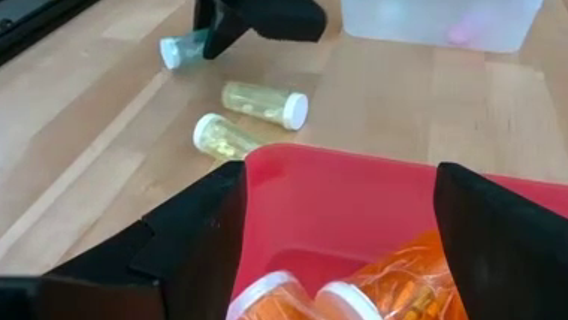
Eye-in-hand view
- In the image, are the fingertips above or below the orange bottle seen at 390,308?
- above
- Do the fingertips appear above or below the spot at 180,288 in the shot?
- above
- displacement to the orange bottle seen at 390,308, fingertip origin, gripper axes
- right by 3 cm; down by 8 cm; forward by 6 cm
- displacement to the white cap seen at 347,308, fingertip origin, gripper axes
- right by 1 cm; down by 8 cm; forward by 5 cm
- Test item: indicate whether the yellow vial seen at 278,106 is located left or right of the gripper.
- left
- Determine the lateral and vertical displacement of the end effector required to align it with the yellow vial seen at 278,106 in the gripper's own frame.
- left by 2 cm; down by 6 cm
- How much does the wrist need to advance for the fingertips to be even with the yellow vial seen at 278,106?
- about 23 cm
